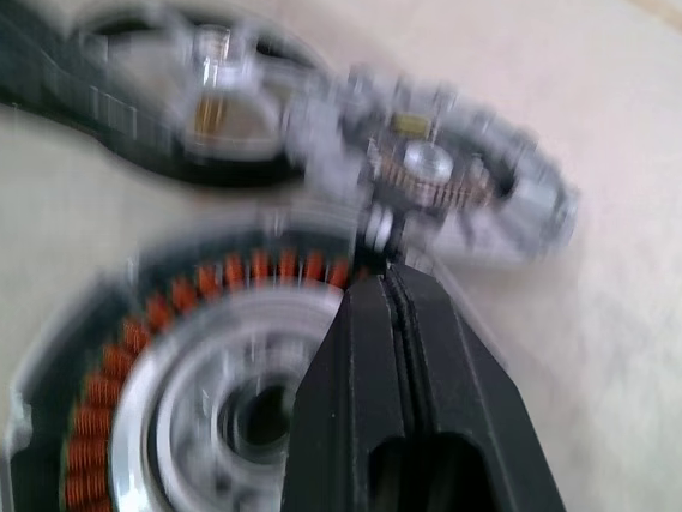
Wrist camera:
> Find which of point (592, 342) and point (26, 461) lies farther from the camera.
I'd go with point (592, 342).
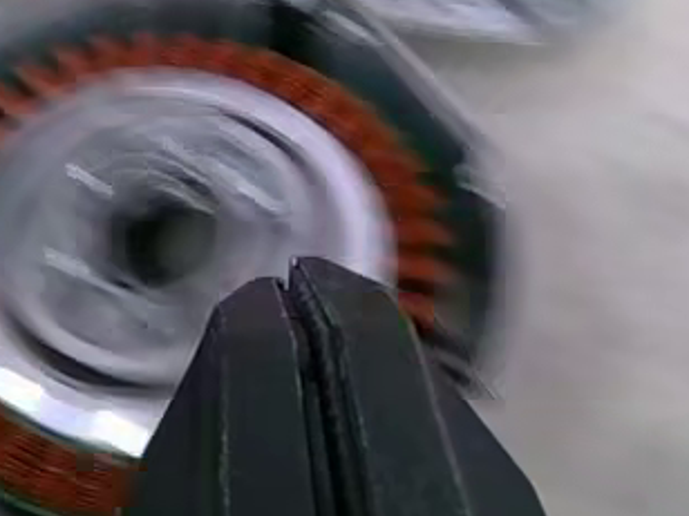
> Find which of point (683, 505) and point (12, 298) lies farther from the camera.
I'd go with point (683, 505).
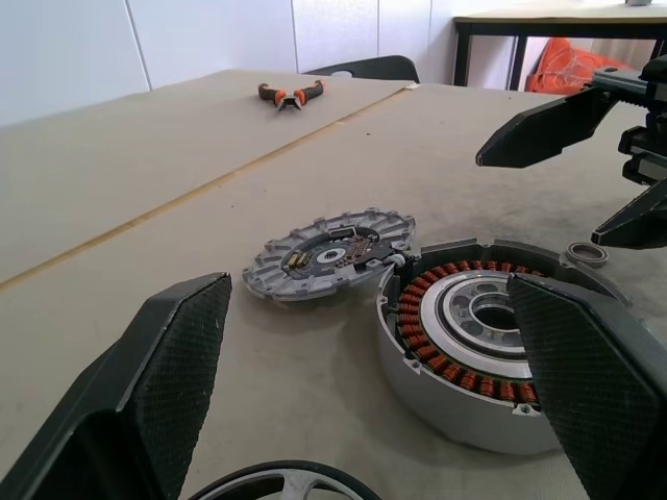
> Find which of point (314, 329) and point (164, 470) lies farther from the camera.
I'd go with point (314, 329).
